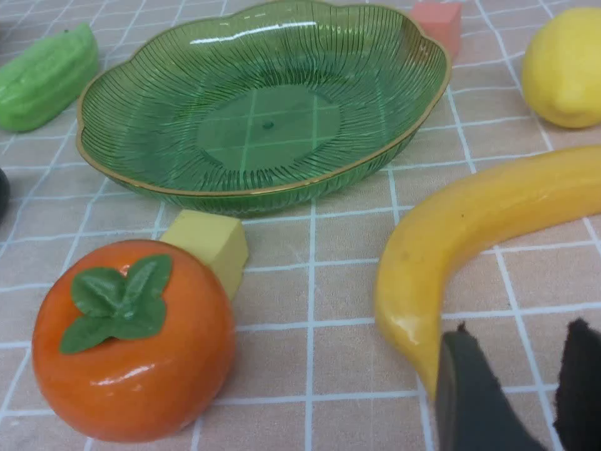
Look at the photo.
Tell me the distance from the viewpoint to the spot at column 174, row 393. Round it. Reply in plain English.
From the viewpoint of this photo, the spot at column 174, row 393 is 21 centimeters away.
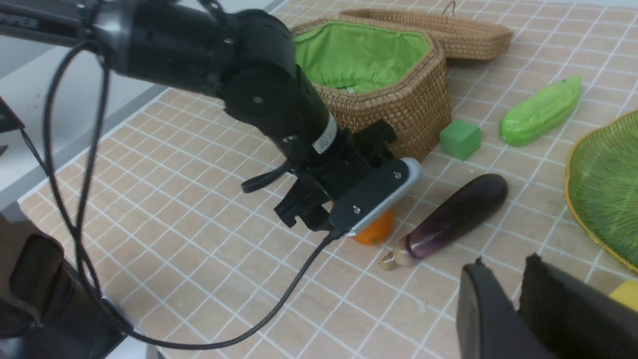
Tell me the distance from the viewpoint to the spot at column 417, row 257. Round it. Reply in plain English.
From the viewpoint of this photo, the spot at column 417, row 257 is 48 centimeters away.
